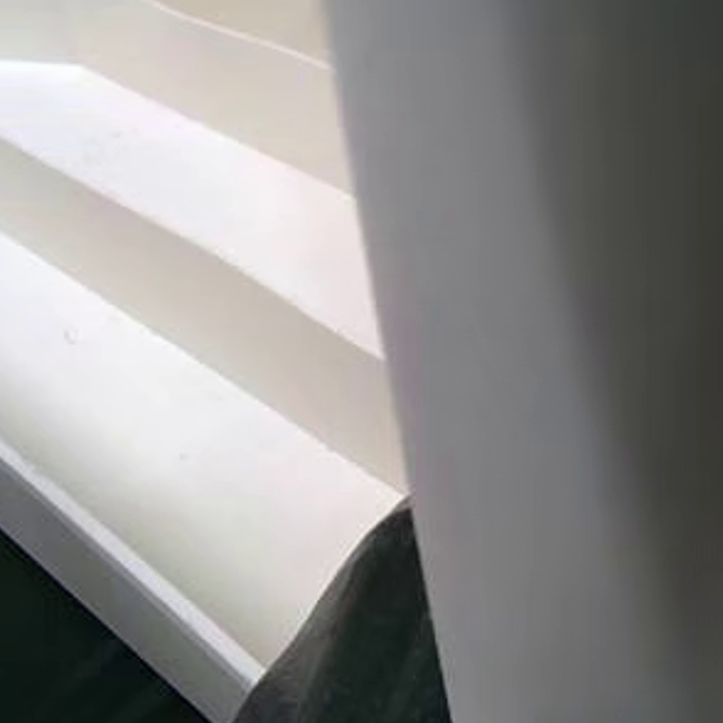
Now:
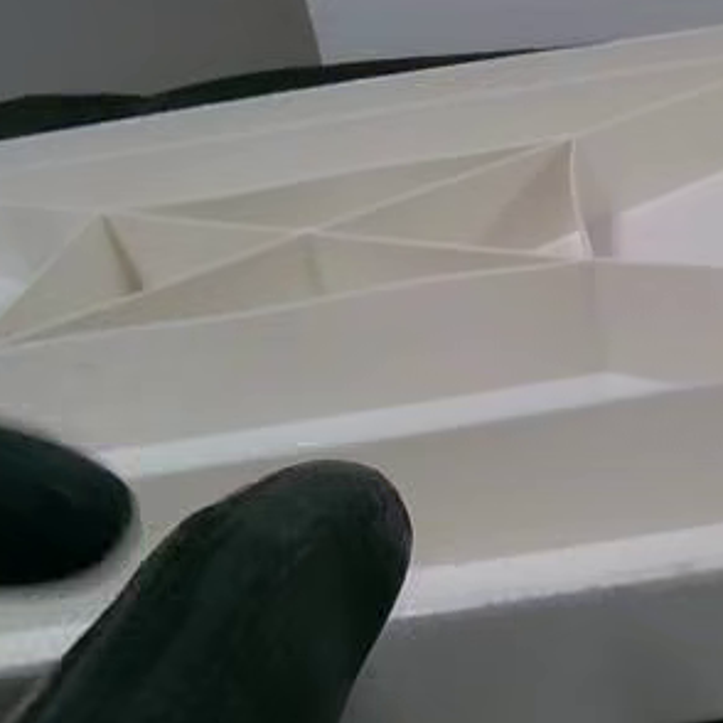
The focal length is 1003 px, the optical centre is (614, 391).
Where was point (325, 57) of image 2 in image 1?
out of view
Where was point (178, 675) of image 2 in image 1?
on the gripper
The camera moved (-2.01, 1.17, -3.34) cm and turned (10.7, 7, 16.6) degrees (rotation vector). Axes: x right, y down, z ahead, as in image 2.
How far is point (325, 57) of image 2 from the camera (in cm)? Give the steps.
In image 1: out of view, so can't triangulate
Depth by eye: about 62.0 cm
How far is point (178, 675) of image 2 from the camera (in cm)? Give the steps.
In image 1: it moves with the camera, so can't triangulate
Depth by eye: about 6.2 cm
